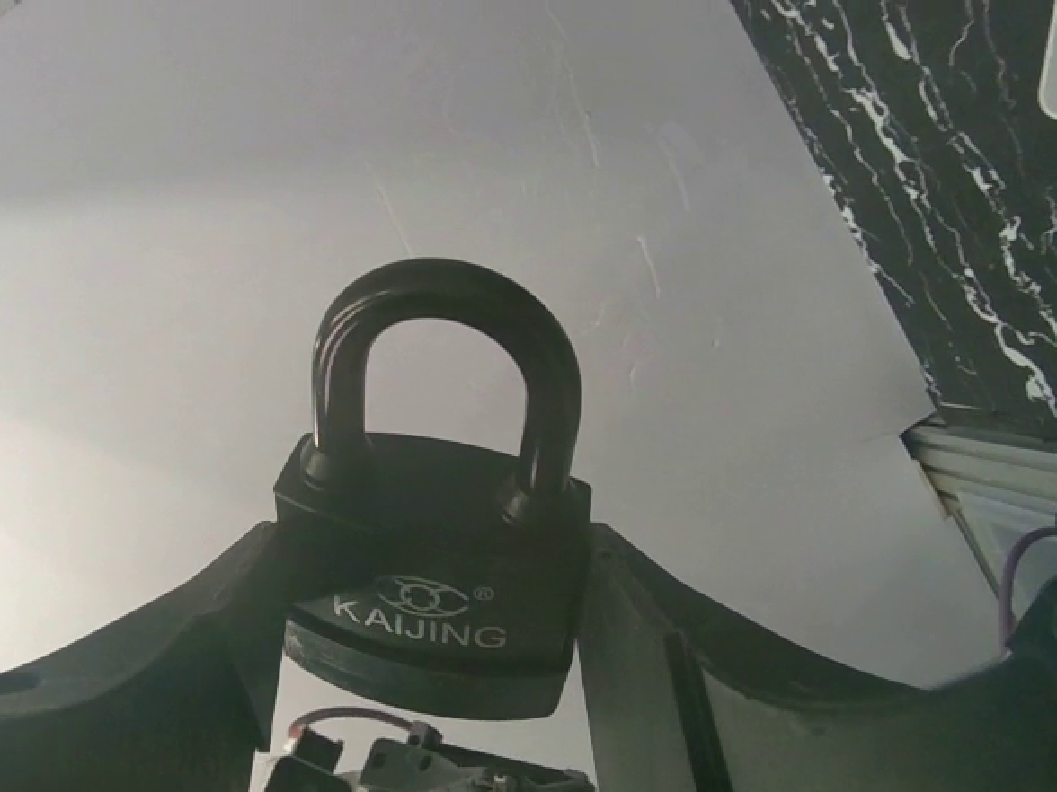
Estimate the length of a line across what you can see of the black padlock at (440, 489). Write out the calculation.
Actual span ~ 5.5 cm
Opposite edges: (275, 489), (588, 489)
Span in pixels = 588 - 275 = 313 px
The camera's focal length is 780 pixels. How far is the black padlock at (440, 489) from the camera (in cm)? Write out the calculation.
Depth = focal length * actual span / span in pixels = 780 * 5.5 / 313 = 13.7 cm
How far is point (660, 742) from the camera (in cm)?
8.9
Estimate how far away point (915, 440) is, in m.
0.741
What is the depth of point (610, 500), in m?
0.742
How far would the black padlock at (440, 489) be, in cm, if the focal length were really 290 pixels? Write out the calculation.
Depth = focal length * actual span / span in pixels = 290 * 5.5 / 313 = 5.1 cm
